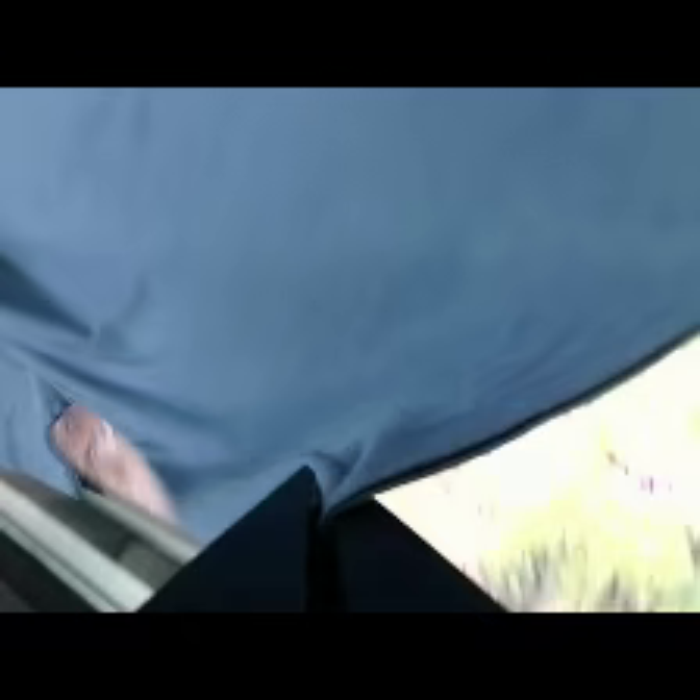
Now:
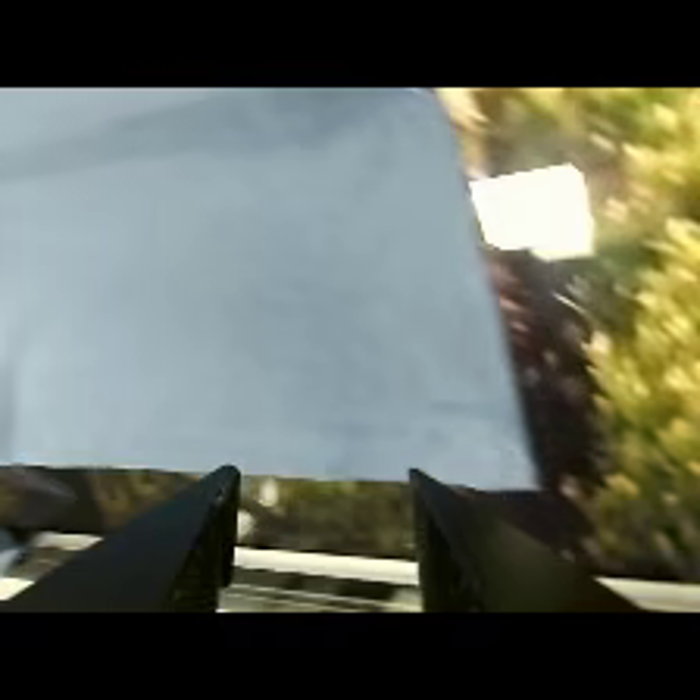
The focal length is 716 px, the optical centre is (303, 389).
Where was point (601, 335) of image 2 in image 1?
out of view
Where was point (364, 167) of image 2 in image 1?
out of view
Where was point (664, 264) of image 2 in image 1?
out of view
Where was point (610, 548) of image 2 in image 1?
out of view
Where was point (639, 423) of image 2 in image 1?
out of view
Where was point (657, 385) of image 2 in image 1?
out of view
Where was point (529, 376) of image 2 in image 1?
out of view
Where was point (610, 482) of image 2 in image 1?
out of view
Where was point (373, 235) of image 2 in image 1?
out of view
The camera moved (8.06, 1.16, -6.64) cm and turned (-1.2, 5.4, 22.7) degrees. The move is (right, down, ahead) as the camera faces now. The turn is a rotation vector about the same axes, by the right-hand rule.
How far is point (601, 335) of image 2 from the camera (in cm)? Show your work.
In image 1: out of view, so can't triangulate
Estimated depth ≈ 25.8 cm
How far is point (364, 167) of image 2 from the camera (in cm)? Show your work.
In image 1: out of view, so can't triangulate
Estimated depth ≈ 28.0 cm
